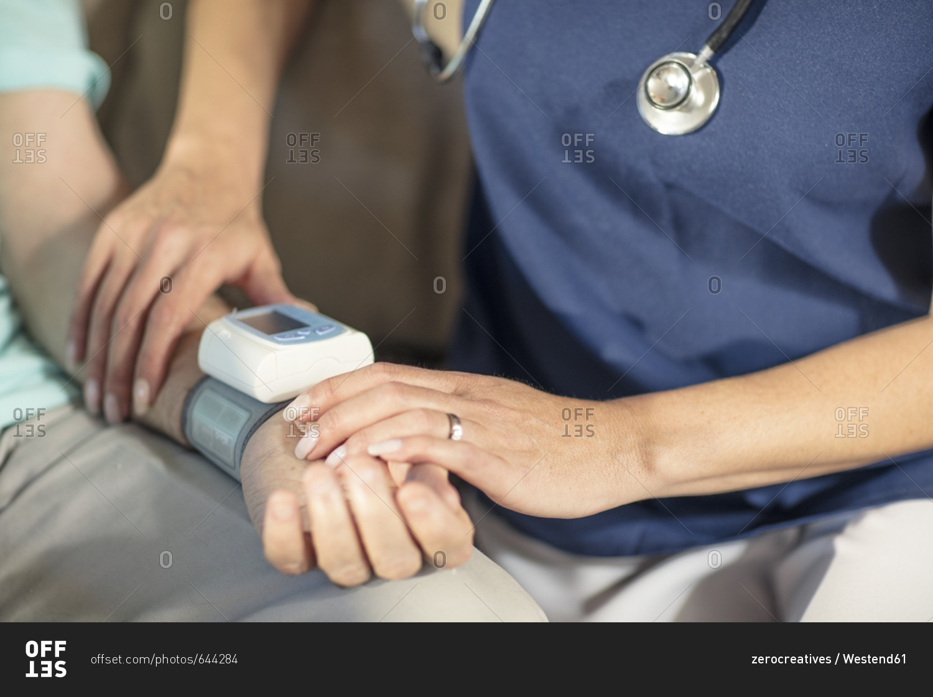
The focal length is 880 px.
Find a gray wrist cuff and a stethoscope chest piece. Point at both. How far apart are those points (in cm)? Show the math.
Gray wrist cuff: at (222, 422), depth ~ 42.8 cm
Stethoscope chest piece: at (678, 93), depth ~ 43.3 cm
Offset in the image plane ~ 27.5 cm
Depth offset = 43.3 - 42.8 = 0.5 cm
Distance = sqrt(offset in the image plane**2 + depth offset**2) = sqrt(27.5**2 + 0.5**2) = 27.5 cm
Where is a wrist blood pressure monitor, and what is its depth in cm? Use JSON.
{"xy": [262, 373], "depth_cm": 40.9}
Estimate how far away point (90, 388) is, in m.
0.482
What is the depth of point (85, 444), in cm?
46.0
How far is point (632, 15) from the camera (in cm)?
46.1
